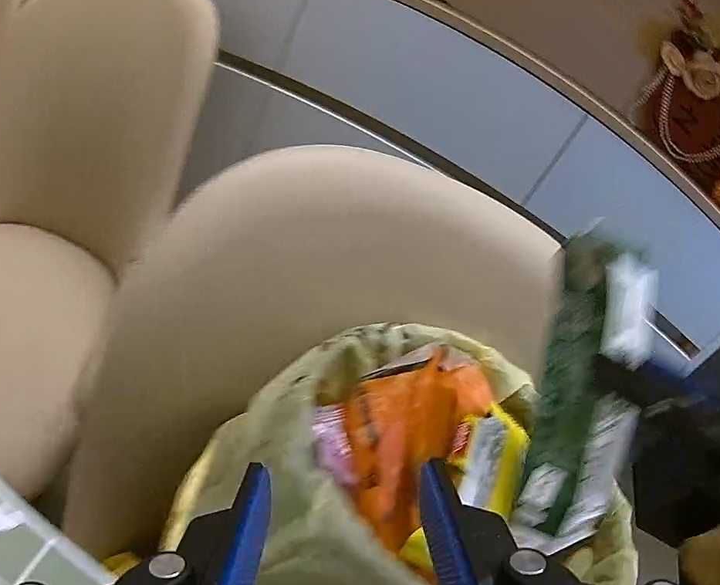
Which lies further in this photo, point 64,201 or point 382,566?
point 64,201

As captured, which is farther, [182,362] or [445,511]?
[182,362]

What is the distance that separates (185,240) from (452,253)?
0.160 metres

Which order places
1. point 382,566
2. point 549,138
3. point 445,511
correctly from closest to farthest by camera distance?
point 445,511
point 382,566
point 549,138

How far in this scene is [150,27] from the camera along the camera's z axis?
0.519m

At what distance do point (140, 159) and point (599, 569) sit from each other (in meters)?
0.654

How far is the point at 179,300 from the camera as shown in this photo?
0.821ft

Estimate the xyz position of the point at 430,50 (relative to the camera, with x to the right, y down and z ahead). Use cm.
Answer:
(9.7, -33.3, 58.4)

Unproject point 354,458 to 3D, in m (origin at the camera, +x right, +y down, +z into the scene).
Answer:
(-0.002, 0.085, 0.232)

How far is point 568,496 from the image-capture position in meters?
0.190

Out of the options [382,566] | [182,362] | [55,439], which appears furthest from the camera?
[55,439]

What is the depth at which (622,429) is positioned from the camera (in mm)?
186

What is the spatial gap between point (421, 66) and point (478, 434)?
532 mm

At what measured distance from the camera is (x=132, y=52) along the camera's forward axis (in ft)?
1.733

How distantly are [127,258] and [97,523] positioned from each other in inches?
17.10

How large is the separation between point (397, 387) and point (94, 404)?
0.660 feet

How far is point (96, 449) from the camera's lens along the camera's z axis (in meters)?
0.283

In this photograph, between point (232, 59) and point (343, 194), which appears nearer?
point (343, 194)

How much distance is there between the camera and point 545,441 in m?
0.199

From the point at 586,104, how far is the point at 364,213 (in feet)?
1.516

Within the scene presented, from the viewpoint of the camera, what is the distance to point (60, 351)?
57.1cm

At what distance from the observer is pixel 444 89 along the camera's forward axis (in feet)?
1.997

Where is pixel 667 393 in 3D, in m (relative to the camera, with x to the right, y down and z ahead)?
(0.117, 0.034, 0.149)
